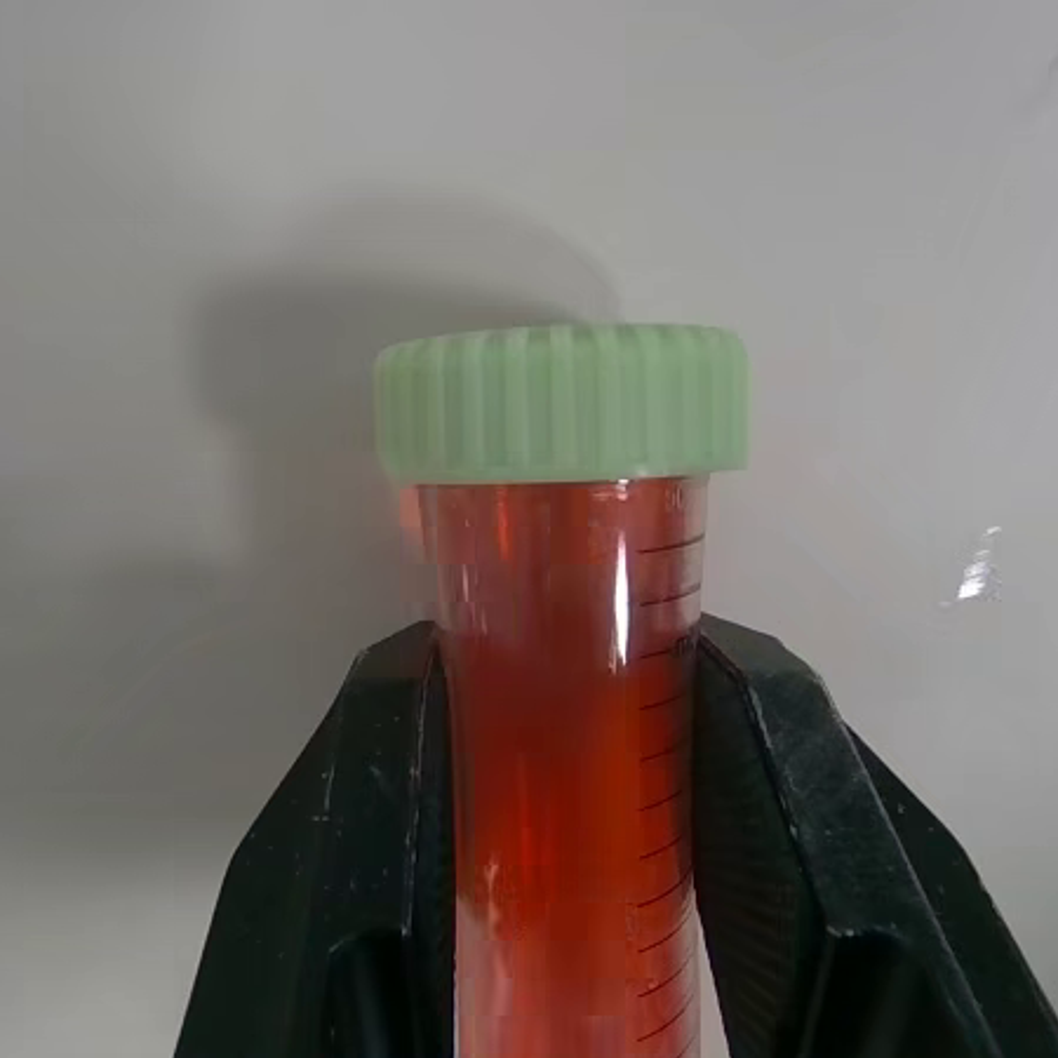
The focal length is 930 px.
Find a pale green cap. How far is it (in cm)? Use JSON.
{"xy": [563, 405], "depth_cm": 7.5}
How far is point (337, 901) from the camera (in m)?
0.061
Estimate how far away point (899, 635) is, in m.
0.115
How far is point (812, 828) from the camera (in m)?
0.063
